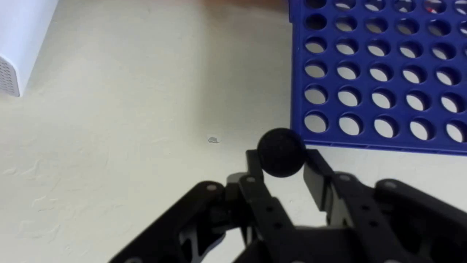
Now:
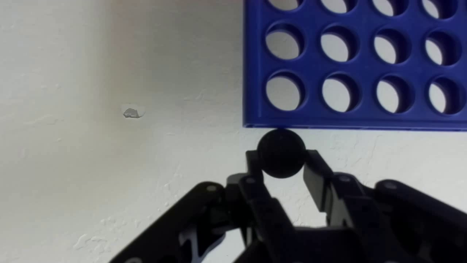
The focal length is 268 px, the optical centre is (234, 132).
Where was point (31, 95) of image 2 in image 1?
[156, 125]
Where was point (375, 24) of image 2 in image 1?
[373, 84]
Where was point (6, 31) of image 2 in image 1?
[147, 88]
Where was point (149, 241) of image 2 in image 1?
on the gripper
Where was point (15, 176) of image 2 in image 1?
[142, 173]
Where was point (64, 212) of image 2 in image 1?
[167, 200]
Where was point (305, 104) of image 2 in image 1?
[328, 129]
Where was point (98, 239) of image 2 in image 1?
hidden
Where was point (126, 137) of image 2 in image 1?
[208, 155]
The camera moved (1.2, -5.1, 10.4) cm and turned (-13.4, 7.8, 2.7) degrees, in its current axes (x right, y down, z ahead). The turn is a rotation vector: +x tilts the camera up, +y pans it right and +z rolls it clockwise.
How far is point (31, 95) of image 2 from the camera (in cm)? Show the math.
In image 1: (156, 125)
Lens distortion: small
Corrected for the turn = (156, 125) rotated by (13.4, -7.8, -2.7) degrees = (109, 64)
Disparity in x = 109 - 31 = 78 px
Pixels from centre = 109 - 234 = -125 px
Depth = (focal length * move right - pixels from centre * move ahead) / disparity = (268 * 1.2 - (-125) * 10.4) / 78 = (321.6 - (-1300)) / 78 = 1621.6 / 78 = 20.8 cm
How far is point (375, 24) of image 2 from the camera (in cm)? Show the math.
In image 1: (373, 84)
Lens distortion: small
Corrected for the turn = (373, 84) rotated by (13.4, -7.8, -2.7) degrees = (334, 14)
Disparity in x = 334 - 375 = -41 px
Pixels from centre = 334 - 234 = 100 px
Depth = (focal length * move right - pixels from centre * move ahead) / disparity = (268 * 1.2 - 100 * 10.4) / (-41) = (321.6 - 1040) / (-41) = -718.4 / (-41) = 17.5 cm
